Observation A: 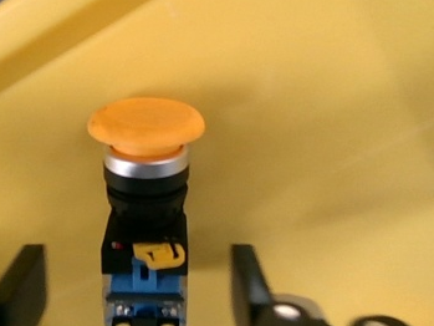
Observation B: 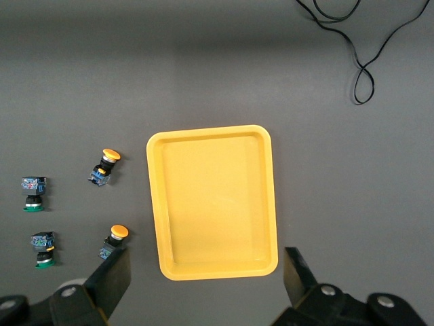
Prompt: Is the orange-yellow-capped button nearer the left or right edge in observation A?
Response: left

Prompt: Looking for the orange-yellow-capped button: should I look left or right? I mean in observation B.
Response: left

